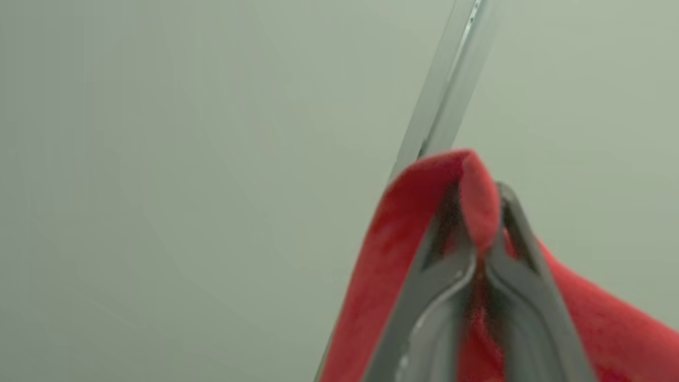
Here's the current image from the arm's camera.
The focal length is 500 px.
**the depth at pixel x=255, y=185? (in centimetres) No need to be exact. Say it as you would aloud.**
sixty-three centimetres

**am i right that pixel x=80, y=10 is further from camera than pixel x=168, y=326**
no

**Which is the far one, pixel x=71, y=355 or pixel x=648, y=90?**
pixel x=648, y=90

